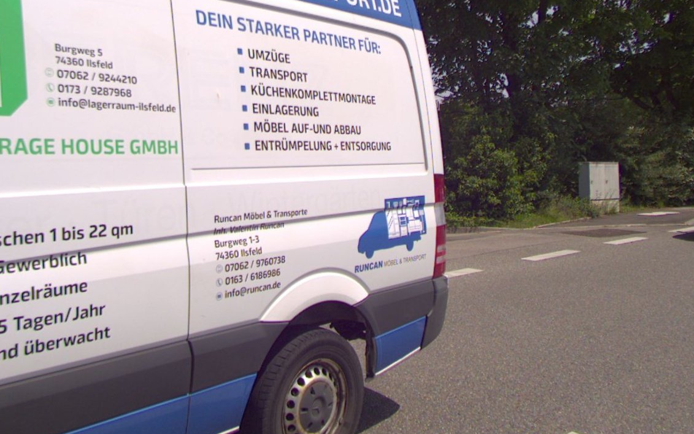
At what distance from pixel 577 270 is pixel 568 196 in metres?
8.79

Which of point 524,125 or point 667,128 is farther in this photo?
point 667,128

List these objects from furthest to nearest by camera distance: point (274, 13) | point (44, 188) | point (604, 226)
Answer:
point (604, 226) → point (274, 13) → point (44, 188)

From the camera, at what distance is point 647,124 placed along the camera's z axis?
19.4 meters

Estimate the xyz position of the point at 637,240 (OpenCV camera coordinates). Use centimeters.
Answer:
(533, 38, 1233)

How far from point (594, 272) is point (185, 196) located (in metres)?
7.74

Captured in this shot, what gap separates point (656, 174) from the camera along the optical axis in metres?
19.4

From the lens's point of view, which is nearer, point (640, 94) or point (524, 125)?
point (524, 125)

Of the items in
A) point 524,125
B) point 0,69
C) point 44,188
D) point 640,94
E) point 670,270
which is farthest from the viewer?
point 640,94

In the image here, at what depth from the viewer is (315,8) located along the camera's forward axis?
9.59 ft

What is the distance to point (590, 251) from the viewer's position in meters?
10.9

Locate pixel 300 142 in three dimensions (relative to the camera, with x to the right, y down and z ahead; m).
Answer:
(-0.22, -0.33, 2.80)

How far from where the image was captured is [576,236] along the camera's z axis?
515 inches

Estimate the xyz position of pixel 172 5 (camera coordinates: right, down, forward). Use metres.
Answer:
(-0.70, -0.82, 2.33)

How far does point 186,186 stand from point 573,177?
1651 centimetres

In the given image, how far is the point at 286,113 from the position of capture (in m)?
2.75

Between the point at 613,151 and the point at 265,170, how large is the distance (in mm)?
18302

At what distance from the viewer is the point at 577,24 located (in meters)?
18.6

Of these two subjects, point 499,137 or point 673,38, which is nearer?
point 499,137

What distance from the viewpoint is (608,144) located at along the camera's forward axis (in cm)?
1898

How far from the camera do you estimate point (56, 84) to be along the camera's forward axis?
1.93 meters

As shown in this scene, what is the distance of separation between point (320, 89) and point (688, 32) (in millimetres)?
19585

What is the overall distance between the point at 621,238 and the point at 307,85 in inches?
443
